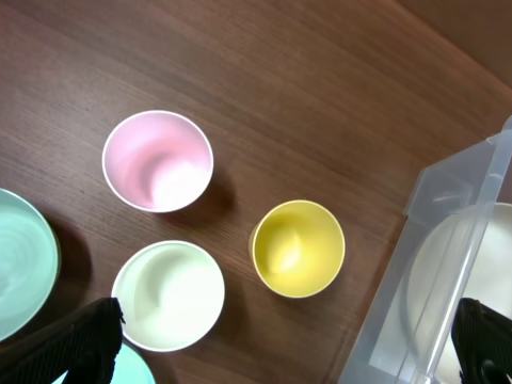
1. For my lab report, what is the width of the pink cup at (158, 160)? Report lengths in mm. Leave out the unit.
78
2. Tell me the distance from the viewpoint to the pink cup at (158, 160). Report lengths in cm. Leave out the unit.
33.0
